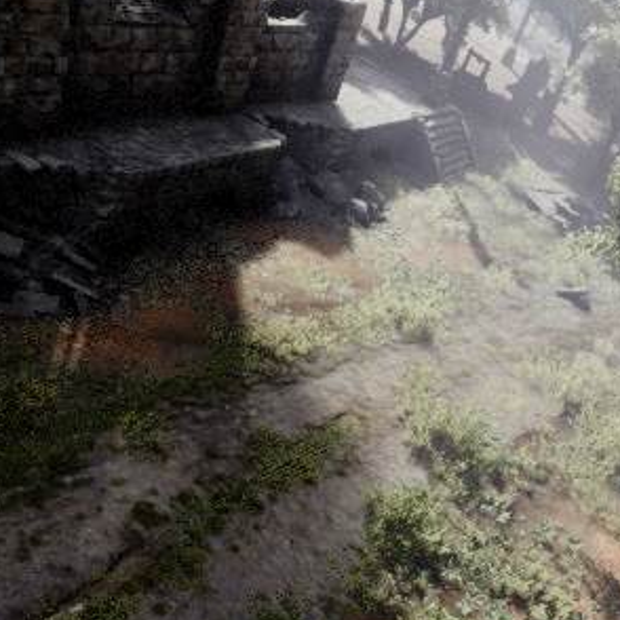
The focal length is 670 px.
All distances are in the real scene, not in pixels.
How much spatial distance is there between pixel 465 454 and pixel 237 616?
4956 mm

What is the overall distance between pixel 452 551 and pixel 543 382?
237 inches

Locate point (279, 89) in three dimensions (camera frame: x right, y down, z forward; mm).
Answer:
(-623, -5818, 18729)

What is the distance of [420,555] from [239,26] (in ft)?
39.1

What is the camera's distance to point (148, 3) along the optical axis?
552 inches

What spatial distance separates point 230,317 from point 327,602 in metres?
5.86

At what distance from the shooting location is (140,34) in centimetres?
1389

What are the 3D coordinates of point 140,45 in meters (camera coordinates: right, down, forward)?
(-3.08, -5.03, 14.03)

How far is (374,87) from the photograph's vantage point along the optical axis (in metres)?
24.0

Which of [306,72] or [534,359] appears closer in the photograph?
[534,359]

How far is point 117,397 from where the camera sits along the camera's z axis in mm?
10082

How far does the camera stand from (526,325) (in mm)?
16187

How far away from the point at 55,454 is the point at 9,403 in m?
1.09

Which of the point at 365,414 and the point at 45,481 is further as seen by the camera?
the point at 365,414

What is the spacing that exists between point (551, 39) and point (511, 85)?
2748 centimetres

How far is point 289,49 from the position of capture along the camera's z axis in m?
18.1

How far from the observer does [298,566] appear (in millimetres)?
8296

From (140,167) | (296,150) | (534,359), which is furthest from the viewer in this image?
(296,150)

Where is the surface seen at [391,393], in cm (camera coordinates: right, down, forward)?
(154, 153, 1206)

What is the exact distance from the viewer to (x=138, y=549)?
8038mm

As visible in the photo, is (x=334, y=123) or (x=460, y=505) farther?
(x=334, y=123)

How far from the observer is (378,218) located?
723 inches

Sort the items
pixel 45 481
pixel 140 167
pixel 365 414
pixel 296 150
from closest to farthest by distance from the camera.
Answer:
pixel 45 481 < pixel 365 414 < pixel 140 167 < pixel 296 150
